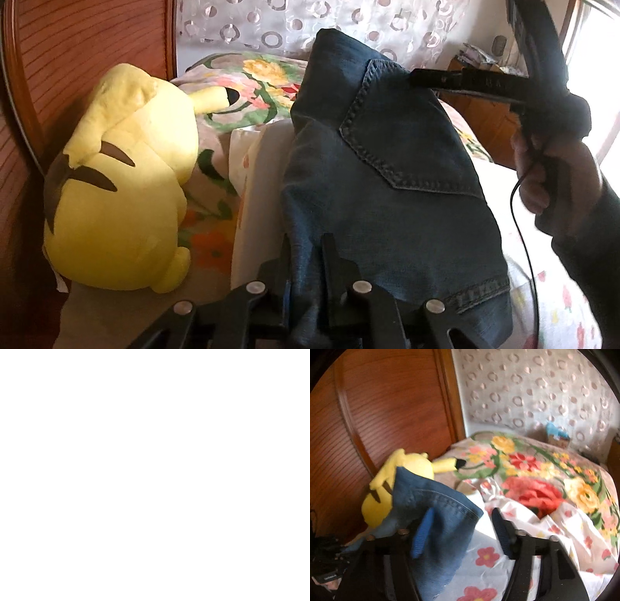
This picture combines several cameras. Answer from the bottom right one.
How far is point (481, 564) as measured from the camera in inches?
5.53

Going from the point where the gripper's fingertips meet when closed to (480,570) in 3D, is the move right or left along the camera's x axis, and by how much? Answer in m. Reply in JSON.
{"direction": "right", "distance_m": 0.025}

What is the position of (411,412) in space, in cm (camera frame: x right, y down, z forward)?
(-30.1, -39.3, 59.5)

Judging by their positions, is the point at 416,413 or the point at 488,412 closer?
the point at 416,413

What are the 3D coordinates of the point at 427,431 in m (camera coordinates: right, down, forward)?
(-0.234, -0.311, 0.748)

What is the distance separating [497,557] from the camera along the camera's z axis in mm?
144

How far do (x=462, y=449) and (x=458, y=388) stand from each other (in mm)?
1362

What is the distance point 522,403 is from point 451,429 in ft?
3.493

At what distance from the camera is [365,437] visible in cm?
41.8

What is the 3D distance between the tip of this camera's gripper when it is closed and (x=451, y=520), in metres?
0.022

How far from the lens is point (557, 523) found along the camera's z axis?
0.989 ft

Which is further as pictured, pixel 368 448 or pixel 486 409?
pixel 486 409

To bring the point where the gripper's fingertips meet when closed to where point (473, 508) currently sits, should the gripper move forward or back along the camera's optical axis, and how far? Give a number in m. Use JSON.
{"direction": "forward", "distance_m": 0.022}

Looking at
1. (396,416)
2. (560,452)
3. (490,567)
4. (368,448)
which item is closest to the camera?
(490,567)

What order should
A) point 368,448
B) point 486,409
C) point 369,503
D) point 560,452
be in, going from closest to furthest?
1. point 369,503
2. point 368,448
3. point 560,452
4. point 486,409

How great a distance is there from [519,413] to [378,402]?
157.4cm

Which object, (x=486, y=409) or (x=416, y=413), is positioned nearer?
(x=416, y=413)

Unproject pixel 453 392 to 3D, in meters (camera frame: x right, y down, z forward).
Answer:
(-0.126, -1.266, 1.446)

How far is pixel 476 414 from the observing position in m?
1.682

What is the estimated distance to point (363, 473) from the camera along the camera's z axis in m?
0.486

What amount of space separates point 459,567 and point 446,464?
432 mm

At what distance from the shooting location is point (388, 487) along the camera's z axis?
1.293 feet

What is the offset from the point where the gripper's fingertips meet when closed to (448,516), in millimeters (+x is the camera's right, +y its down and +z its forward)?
(-17, 10, 7)

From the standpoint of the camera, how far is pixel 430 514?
0.109 m

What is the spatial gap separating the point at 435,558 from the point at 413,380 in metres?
0.825

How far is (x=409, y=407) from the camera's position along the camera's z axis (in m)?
0.570

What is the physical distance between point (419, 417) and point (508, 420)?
1.305 metres
